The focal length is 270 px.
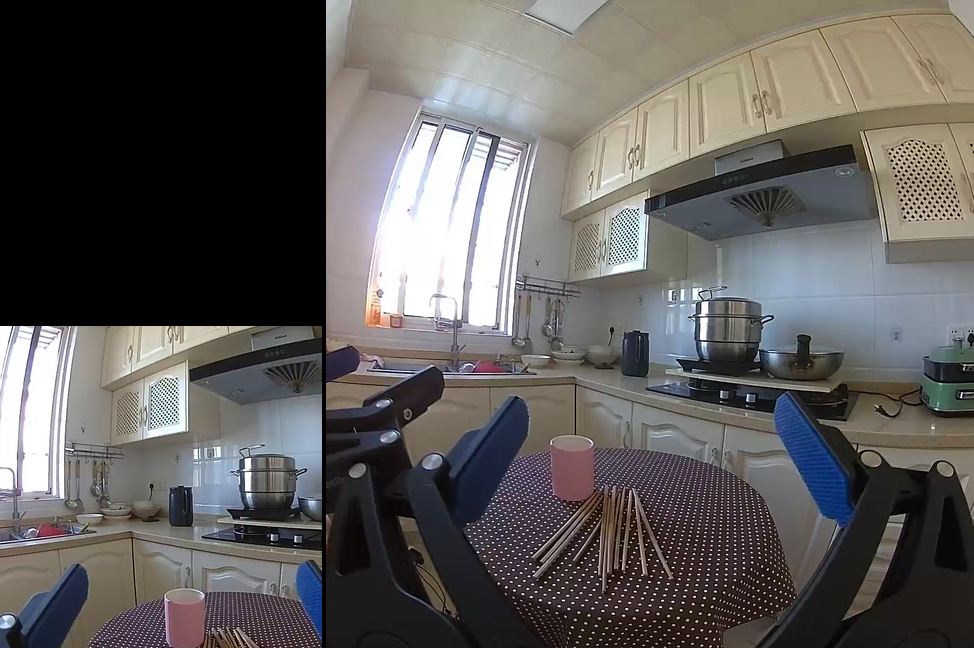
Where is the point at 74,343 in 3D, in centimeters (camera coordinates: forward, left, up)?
(179.0, 70.0, 110.5)

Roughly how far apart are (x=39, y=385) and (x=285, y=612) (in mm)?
1985

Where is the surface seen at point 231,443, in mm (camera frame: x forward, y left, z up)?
(1684, -456, 283)

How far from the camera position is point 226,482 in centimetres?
173.1

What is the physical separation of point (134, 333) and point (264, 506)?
1476mm

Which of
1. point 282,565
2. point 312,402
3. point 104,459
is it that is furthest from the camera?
point 104,459

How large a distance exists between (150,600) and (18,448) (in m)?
1.283

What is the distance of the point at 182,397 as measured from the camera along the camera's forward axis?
153.7cm

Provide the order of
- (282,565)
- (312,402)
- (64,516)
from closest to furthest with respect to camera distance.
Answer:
(282,565), (312,402), (64,516)

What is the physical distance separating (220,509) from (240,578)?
2.628 ft

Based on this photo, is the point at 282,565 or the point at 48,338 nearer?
the point at 282,565

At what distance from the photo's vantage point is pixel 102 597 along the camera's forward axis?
50.96 inches

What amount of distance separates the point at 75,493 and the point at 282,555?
56.93 inches

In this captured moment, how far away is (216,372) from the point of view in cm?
115.0

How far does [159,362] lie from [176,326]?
0.250 metres

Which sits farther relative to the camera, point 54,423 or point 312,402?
point 54,423

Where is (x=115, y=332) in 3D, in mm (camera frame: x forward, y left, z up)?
(1874, 397, 1228)

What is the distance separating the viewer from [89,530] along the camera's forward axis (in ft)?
4.670

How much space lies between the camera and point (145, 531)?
4.791ft

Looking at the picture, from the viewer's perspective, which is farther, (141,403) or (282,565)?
(141,403)

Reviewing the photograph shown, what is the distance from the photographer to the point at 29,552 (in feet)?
3.411

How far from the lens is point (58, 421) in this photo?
1.810 metres

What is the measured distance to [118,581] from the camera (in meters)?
1.376
